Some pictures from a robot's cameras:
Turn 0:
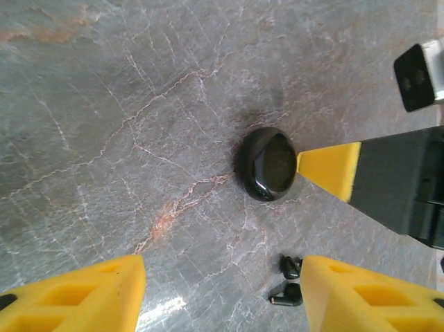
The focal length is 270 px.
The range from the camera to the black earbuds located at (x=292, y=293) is 0.214m.
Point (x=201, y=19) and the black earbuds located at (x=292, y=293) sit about 0.206m from each other.
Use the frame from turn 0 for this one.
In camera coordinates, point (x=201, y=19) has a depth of 0.157m.
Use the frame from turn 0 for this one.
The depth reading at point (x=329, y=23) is 0.246m.
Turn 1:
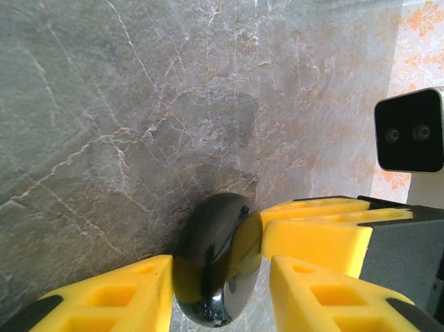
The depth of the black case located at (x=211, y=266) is 0.086m.
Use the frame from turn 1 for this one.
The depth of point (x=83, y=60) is 0.066m.
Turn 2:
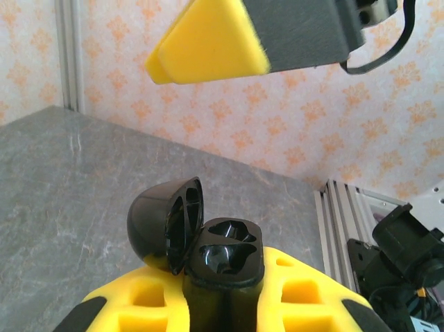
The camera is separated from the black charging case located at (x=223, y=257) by 0.082m.
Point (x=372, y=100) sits 0.590m from the camera.
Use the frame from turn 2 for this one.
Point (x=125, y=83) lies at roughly 0.709m from the camera.
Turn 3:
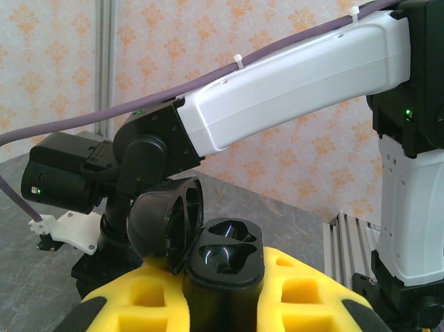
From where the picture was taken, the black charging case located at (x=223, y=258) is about 0.079m away.
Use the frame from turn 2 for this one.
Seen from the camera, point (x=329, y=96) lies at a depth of 0.607m.
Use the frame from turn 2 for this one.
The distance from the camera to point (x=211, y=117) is 0.699m.
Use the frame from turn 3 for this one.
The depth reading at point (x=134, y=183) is 0.226m.
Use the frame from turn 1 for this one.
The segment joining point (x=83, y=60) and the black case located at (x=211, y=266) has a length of 0.069m.
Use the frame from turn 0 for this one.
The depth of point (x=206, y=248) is 0.165m.
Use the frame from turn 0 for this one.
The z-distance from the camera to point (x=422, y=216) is 0.147m.
